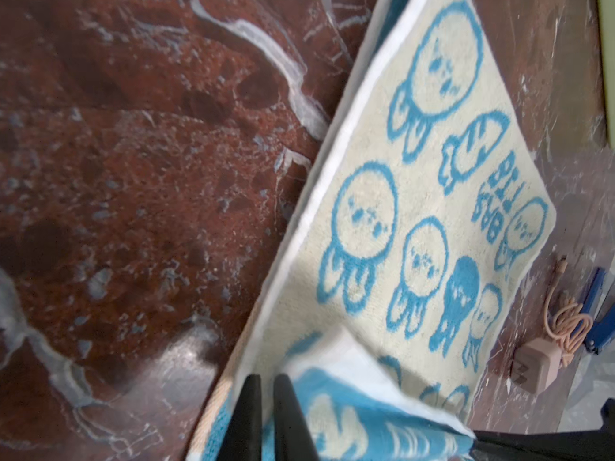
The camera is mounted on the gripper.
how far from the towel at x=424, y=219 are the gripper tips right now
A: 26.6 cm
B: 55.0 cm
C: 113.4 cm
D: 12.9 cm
D: 12.9 cm
